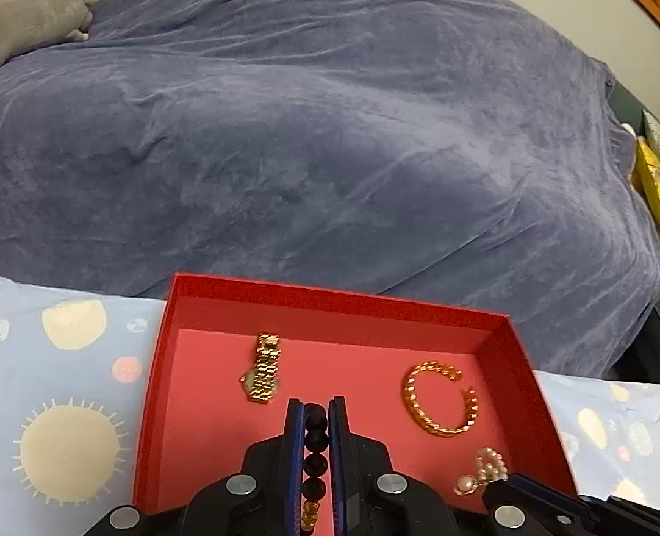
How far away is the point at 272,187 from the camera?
61.9cm

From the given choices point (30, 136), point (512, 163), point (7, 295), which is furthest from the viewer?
point (512, 163)

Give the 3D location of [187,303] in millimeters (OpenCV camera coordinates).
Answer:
(-87, 20, 219)

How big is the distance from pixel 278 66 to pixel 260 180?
14.42 inches

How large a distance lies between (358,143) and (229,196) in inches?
9.28

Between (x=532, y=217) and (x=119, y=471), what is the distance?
797 millimetres

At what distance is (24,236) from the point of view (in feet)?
1.927

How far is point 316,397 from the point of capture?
22.7 cm

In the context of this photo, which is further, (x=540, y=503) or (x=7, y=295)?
(x=7, y=295)

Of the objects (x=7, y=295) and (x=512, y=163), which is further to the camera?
(x=512, y=163)

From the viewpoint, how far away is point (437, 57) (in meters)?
0.885

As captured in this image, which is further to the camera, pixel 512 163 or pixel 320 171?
pixel 512 163

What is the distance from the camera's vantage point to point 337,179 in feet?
2.053

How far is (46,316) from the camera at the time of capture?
0.661 ft

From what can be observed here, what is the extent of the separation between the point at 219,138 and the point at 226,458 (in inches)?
20.45

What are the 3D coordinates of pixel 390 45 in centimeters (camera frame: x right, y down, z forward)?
(15.9, -58.7, 85.8)

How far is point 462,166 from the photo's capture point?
67.4 centimetres

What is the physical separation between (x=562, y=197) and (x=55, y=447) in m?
0.968

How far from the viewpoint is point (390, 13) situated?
848 mm

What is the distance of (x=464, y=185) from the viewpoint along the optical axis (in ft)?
2.178

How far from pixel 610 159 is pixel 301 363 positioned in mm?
1369

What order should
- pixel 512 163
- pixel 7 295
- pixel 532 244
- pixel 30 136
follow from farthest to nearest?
1. pixel 512 163
2. pixel 532 244
3. pixel 30 136
4. pixel 7 295

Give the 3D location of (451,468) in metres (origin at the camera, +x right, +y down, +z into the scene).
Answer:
(0.081, 0.127, 0.212)
